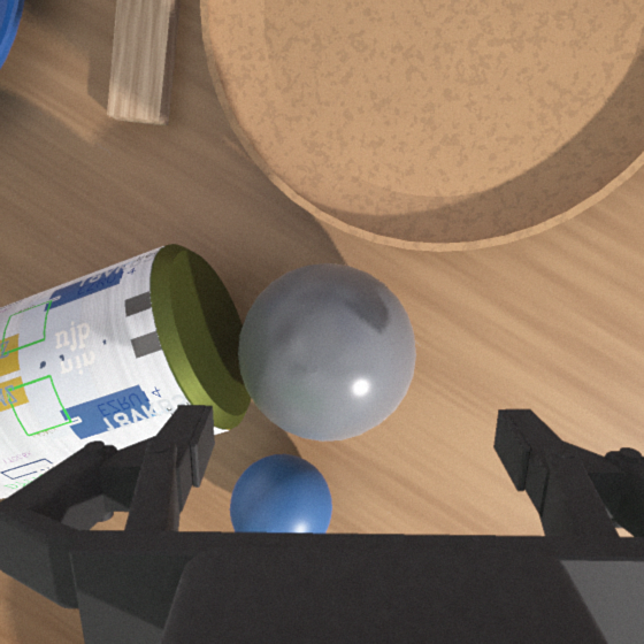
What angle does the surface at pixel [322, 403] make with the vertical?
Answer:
67°.
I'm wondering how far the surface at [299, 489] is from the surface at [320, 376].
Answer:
0.063 metres.
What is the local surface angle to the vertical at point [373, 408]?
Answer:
41°.
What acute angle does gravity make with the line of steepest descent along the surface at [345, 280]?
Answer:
28°.
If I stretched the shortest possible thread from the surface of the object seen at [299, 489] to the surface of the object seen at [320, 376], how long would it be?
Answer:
0.018 metres.
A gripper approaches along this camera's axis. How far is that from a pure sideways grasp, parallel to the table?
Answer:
79°.
